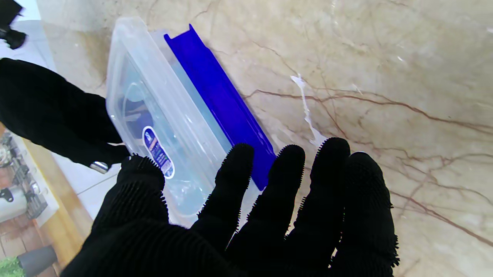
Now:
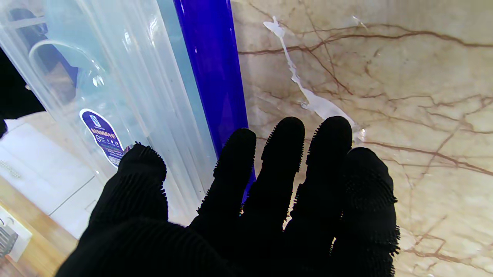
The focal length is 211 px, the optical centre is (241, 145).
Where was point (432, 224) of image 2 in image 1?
[407, 266]
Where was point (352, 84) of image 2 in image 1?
[349, 131]
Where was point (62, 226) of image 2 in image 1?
[84, 207]
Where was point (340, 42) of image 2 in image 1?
[342, 99]
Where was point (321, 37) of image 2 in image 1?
[329, 94]
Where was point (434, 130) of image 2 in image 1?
[408, 178]
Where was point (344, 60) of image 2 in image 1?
[344, 112]
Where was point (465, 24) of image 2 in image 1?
[428, 103]
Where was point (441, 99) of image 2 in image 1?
[413, 154]
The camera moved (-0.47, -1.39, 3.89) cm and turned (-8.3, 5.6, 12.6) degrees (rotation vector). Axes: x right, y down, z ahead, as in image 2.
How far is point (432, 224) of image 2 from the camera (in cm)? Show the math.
Match in image 1: (407, 266)
Lens distortion: small
With the camera's turn undone = (407, 266) rotated by (8.3, -5.6, -12.6) degrees = (384, 191)
Shift in x = 384 - 432 = -48 px
Pixels from centre = 384 - 241 = 143 px
Depth = (focal length · move right - pixels from centre · move ahead) / shift = (211 · (-0.47) - 143 · 3.89) / (-48) = (-99.17 - 556.27) / (-48) = -655.44 / (-48) = 13.7 cm
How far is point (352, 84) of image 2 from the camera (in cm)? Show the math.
Match in image 1: (349, 131)
Lens distortion: small
With the camera's turn undone = (349, 131) rotated by (8.3, -5.6, -12.6) degrees = (318, 80)
Shift in x = 318 - 352 = -34 px
Pixels from centre = 318 - 241 = 77 px
Depth = (focal length · move right - pixels from centre · move ahead) / shift = (211 · (-0.47) - 77 · 3.89) / (-34) = (-99.17 - 299.53) / (-34) = -398.7 / (-34) = 11.7 cm
